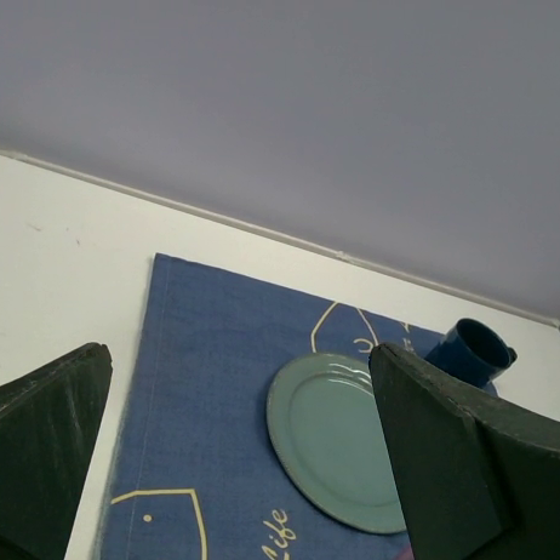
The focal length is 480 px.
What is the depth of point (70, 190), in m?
0.663
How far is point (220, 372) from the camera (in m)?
0.534
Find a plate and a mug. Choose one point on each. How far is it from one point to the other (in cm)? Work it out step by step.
Plate: pixel (324, 427), depth ≈ 53.6 cm
Mug: pixel (472, 354), depth ≈ 61.4 cm
Offset across the image ≈ 21.6 cm
Depth offset = 61.4 - 53.6 = 7.8 cm
Distance = sqrt(offset across the image^2 + depth offset^2) = sqrt(21.6^2 + 7.8^2) = 23.0 cm
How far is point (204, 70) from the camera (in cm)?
62.3
